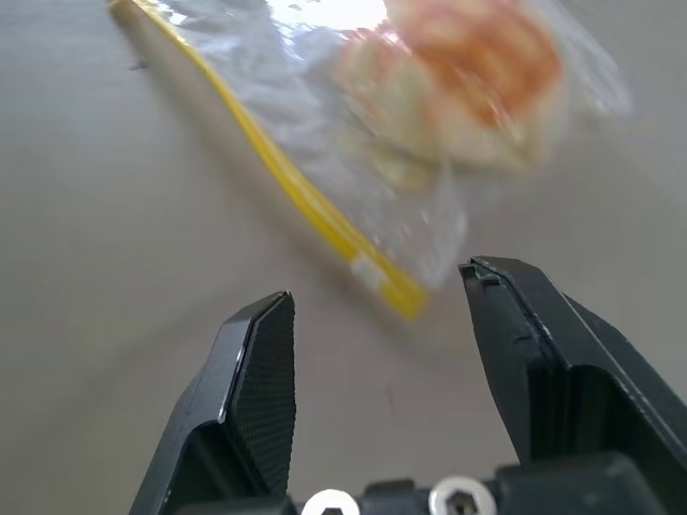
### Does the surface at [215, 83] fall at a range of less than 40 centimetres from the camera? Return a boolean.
True

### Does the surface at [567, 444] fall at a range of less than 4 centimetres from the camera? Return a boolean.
False

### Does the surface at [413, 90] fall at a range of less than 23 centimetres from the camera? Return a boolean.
True

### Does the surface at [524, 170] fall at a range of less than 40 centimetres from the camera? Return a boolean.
True

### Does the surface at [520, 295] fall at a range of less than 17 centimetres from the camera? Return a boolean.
True

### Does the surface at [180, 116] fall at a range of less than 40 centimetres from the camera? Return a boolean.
True

